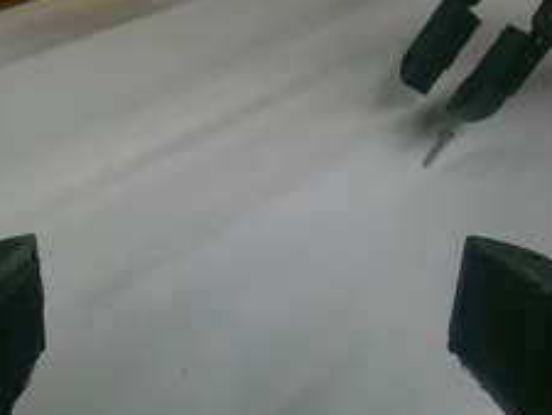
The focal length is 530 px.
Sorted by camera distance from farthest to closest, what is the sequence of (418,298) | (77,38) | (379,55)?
(379,55) > (77,38) > (418,298)

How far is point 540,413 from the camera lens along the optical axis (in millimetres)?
82

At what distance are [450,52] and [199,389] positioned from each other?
0.194 m

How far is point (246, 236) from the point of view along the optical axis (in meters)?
0.224

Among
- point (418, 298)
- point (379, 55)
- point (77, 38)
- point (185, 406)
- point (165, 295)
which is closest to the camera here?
point (185, 406)

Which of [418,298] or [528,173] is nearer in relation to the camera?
[418,298]

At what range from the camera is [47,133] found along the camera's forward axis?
0.794 feet

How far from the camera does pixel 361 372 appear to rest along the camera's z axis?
19.5 cm

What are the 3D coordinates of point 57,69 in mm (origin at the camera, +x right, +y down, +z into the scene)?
(-116, -73, 272)

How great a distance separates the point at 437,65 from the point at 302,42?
0.086 meters

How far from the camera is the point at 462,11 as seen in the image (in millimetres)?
263

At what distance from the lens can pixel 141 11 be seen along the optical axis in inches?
12.52

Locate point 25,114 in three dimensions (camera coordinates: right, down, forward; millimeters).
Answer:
(-122, -46, 247)

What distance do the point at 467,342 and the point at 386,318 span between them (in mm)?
117

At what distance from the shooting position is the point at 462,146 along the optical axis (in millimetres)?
285

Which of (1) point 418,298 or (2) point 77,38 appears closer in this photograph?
(1) point 418,298

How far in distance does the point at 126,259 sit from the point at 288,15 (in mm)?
202

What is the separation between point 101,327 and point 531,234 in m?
0.191

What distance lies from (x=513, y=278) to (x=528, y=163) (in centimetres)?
21.7

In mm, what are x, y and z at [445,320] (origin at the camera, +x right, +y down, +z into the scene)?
(65, 44, 216)

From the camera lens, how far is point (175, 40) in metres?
0.304

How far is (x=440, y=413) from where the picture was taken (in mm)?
190

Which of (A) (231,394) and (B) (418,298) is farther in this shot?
(B) (418,298)
